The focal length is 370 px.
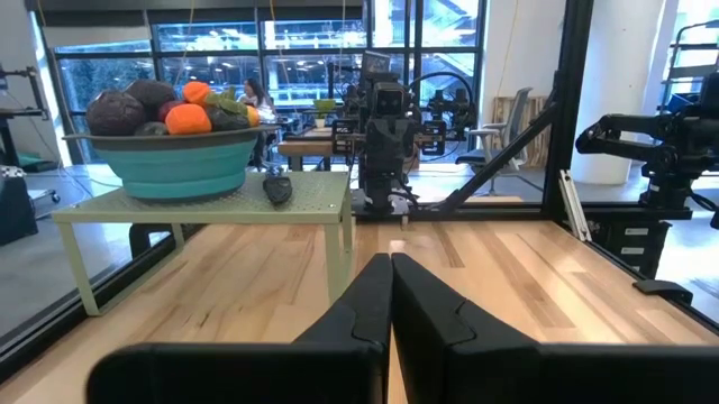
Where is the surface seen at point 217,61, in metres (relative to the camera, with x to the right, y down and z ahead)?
(-1.704, -1.708, 4.268)

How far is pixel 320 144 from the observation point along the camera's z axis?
2030 mm

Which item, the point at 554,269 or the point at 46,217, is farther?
the point at 46,217

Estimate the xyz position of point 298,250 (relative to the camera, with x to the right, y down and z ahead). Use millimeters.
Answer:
(-108, 77, 620)

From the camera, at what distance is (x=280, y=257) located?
59.6cm

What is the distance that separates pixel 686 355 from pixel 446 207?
73.9 cm

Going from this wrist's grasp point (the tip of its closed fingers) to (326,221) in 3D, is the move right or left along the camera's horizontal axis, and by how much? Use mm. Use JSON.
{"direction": "left", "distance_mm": 48}

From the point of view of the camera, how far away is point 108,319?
434 mm

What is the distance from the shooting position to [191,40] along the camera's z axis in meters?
4.215

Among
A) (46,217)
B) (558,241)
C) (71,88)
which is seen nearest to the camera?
(558,241)

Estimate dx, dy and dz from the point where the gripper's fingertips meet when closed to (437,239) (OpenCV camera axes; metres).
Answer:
(0.128, 0.042, 0.554)

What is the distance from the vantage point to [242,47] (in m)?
4.222

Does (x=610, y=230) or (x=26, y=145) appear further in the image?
(x=26, y=145)

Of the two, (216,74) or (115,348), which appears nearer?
(115,348)

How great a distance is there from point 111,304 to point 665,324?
2.183 ft

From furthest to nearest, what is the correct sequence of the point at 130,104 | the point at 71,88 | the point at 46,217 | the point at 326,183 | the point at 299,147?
the point at 71,88
the point at 46,217
the point at 299,147
the point at 326,183
the point at 130,104

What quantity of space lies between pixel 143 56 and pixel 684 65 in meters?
6.076

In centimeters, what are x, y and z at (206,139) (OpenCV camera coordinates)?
(-16.5, -7.0, 38.5)

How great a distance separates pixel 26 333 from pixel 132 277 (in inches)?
5.66

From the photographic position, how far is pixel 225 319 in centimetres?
43.1

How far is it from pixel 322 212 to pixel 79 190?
13.790 feet

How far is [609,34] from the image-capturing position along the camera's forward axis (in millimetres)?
3593

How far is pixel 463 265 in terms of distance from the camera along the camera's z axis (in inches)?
22.10

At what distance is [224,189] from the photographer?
436 mm

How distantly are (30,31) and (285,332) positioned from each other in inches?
212.11

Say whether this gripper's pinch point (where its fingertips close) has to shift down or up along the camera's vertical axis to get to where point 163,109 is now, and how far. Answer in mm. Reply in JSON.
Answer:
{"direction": "up", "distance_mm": 125}

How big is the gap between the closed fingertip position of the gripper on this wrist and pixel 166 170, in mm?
361
